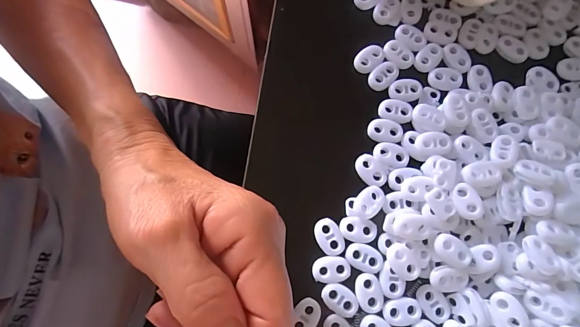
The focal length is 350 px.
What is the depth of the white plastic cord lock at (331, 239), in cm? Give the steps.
Edge pixels: (320, 219), (337, 255)
True size ≈ 2.4 cm
Size in pixels = √((337 − 320)² + (255 − 219)²) = 40 px
Distance = focal length × true size / size in pixels = 350 × 2.4 / 40 = 21.0 cm
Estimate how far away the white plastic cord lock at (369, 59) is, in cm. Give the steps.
Edge pixels: (355, 69), (381, 47)
True size ≈ 2.3 cm
Size in pixels = √((381 − 355)² + (69 − 47)²) = 34 px
Distance = focal length × true size / size in pixels = 350 × 2.3 / 34 = 23.7 cm
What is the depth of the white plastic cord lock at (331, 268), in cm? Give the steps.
Edge pixels: (312, 269), (350, 269)
True size ≈ 2.3 cm
Size in pixels = 350 − 312 = 38 px
Distance = focal length × true size / size in pixels = 350 × 2.3 / 38 = 21.2 cm
